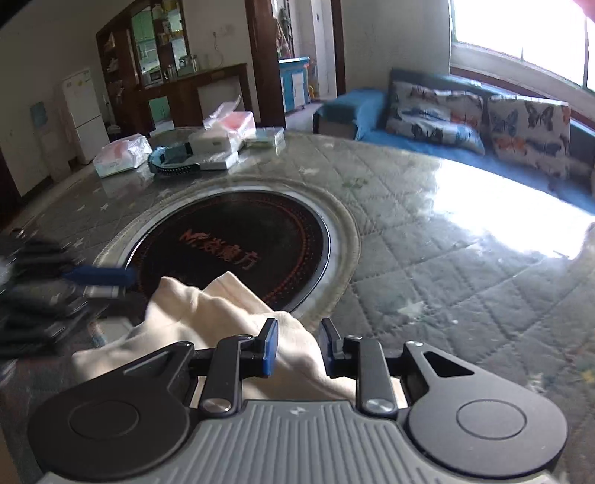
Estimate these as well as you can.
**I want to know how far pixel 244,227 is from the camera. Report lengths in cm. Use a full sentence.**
The distance from the camera to pixel 244,227 is 31.3 centimetres.

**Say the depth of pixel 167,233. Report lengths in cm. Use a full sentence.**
The distance from the camera to pixel 167,233 is 32.0 centimetres.

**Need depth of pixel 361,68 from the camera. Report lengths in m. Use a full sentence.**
Pixel 361,68 appears at a camera distance of 1.647 metres.

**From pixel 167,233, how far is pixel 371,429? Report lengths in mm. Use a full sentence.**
In the real scene, pixel 167,233 and pixel 371,429 are separated by 334 millimetres, point to point.

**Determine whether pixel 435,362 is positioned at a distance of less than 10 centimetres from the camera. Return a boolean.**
True

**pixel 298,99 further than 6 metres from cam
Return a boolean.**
False

